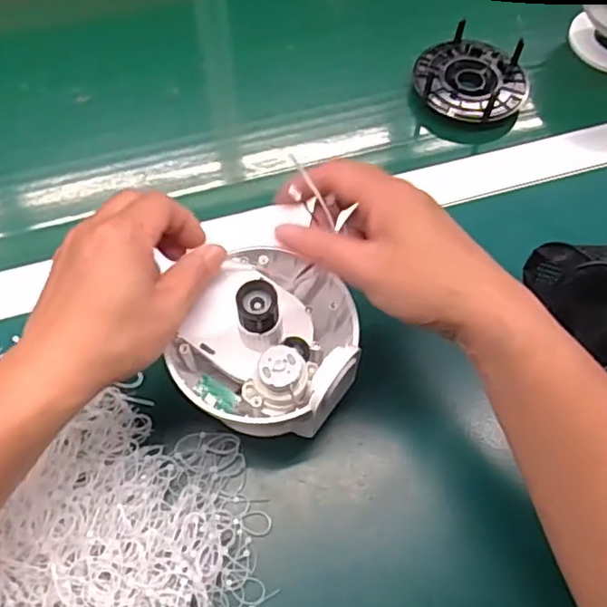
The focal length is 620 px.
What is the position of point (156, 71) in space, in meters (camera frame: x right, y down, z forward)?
(-0.196, -0.310, 0.821)

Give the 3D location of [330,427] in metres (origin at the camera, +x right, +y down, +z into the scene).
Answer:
(0.019, 0.086, 0.427)

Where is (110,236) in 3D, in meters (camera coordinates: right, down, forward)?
(-0.101, -0.036, 0.324)

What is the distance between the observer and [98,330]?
0.308 meters

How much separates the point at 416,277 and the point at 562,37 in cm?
42.4

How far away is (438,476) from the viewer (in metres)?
0.416

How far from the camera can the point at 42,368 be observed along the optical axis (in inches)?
11.97

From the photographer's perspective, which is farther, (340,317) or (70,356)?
(340,317)

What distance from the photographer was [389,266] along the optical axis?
32.6cm

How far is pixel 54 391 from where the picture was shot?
302 mm

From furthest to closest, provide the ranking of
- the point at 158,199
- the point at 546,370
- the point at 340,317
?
1. the point at 340,317
2. the point at 158,199
3. the point at 546,370

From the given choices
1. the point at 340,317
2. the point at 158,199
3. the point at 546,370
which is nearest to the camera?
the point at 546,370

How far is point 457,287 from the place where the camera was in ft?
1.023

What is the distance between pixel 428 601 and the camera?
379mm

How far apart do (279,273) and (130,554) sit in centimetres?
19.6

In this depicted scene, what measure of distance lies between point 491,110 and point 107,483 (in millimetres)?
424

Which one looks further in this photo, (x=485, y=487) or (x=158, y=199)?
(x=485, y=487)

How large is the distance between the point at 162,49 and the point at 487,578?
72.0 centimetres

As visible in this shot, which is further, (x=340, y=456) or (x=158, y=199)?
(x=340, y=456)

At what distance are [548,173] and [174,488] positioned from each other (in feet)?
1.300

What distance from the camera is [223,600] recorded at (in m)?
0.369

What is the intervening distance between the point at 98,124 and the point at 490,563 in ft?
1.602

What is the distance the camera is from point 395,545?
39.3cm
